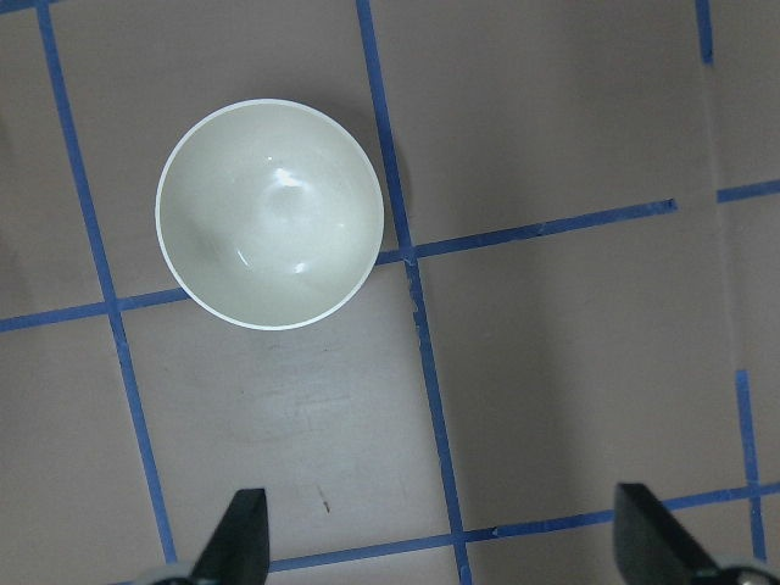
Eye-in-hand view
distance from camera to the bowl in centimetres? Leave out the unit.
43.8

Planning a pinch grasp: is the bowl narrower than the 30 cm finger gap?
Yes

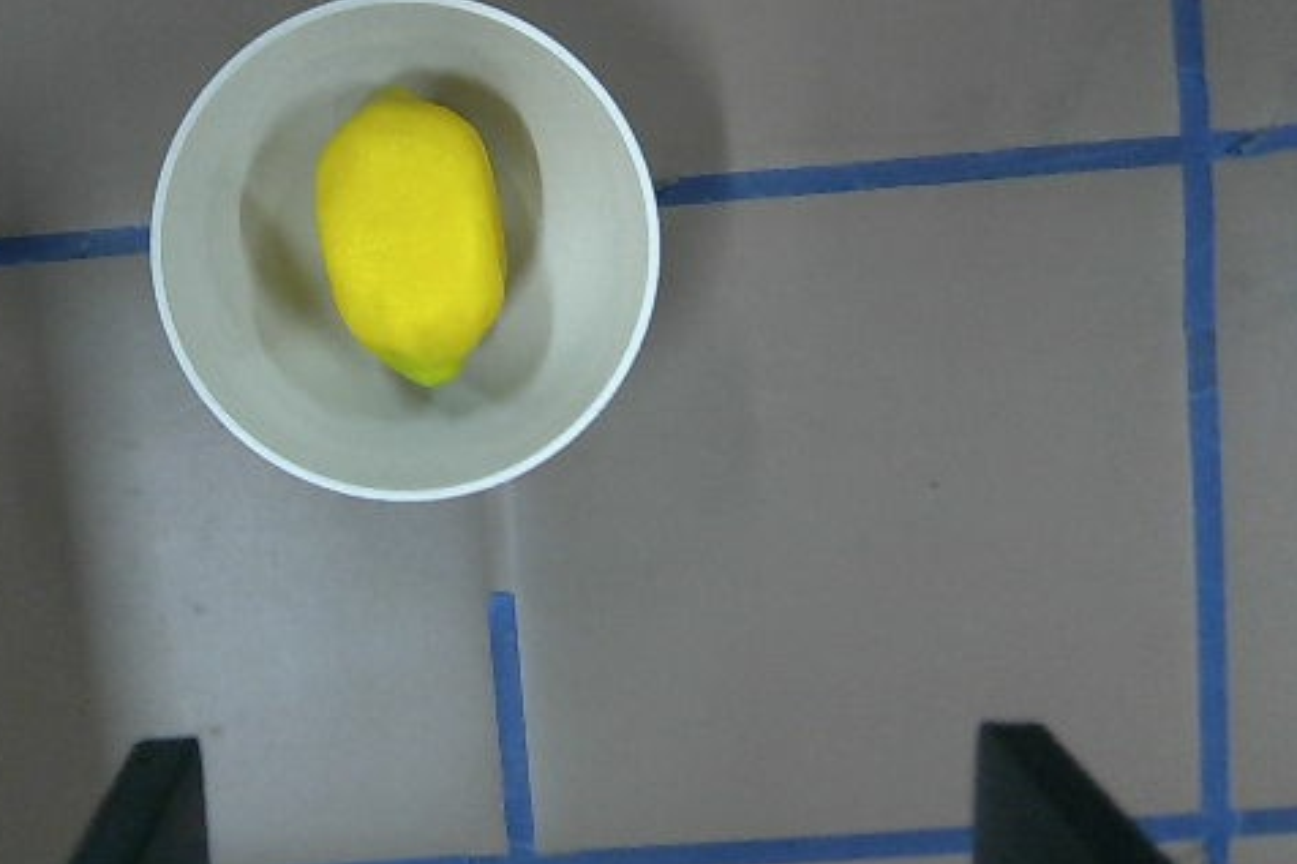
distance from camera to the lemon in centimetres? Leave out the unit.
39.6

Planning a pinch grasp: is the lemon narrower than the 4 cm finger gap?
No

